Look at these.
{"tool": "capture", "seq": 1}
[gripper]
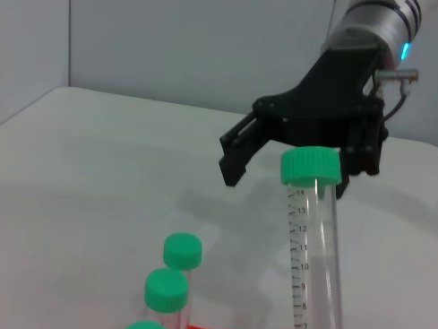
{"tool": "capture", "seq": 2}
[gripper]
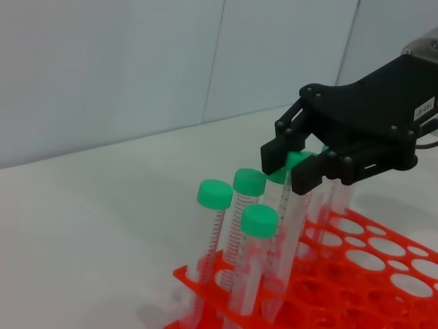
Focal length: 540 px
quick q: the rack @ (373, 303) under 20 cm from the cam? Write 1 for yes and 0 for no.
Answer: 0
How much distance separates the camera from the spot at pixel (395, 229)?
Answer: 59.7 cm
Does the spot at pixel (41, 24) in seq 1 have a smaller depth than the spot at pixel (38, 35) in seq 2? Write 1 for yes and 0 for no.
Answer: 0
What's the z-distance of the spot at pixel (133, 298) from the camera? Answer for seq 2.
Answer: 40.4 cm
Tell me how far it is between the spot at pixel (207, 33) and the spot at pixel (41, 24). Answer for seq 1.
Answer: 23.2 cm
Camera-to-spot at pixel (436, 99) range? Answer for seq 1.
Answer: 80.1 cm
